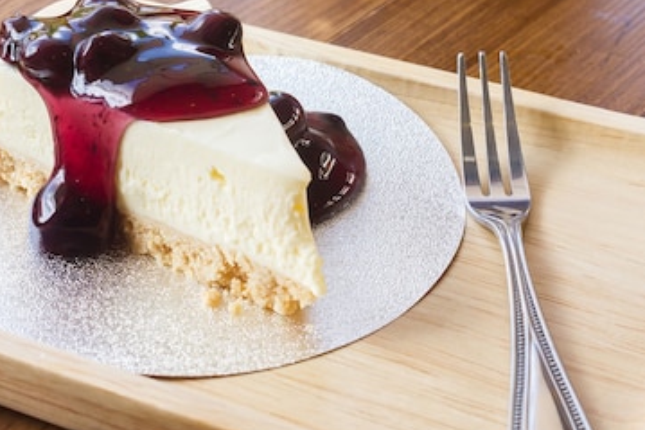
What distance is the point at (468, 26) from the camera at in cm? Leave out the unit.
79.2
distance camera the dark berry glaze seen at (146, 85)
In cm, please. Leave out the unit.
64.0
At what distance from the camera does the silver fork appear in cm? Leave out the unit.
59.8
